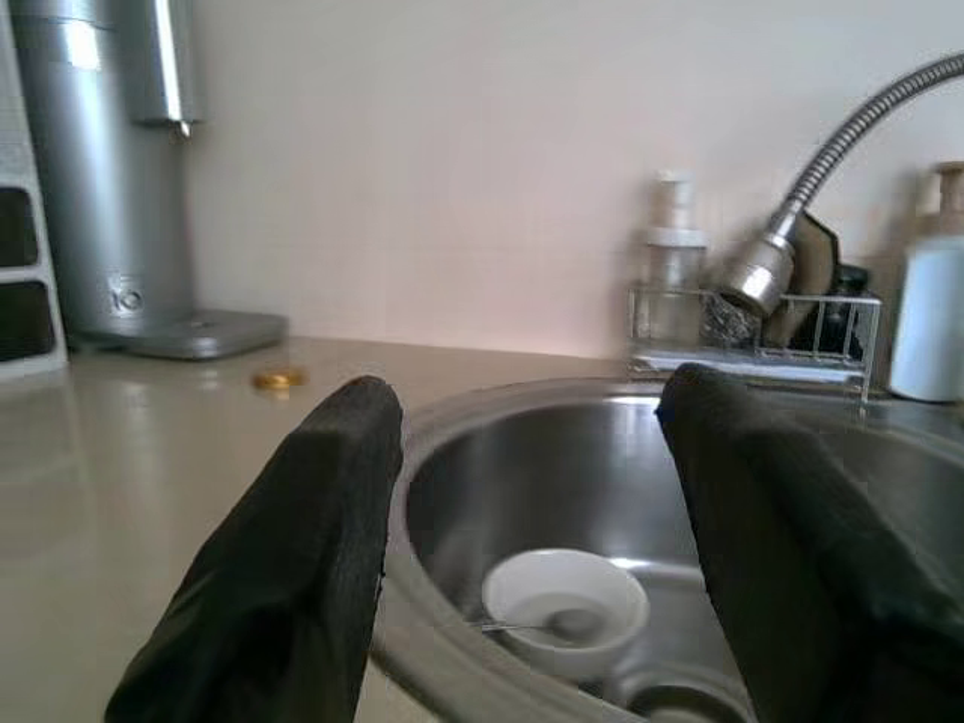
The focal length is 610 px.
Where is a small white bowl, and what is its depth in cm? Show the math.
Position in the image: (564, 604)
Opposite edges: (497, 566), (626, 647)
Size in the image = sqrt((626 - 497)^2 + (647 - 566)^2) = 152 px
Real size ≈ 10.5 cm
Depth = focal length * real size / size in the image = 610 * 10.5 / 152 = 42.1 cm
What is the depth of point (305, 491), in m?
0.066
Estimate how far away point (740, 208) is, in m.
0.549
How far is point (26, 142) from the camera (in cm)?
55.8
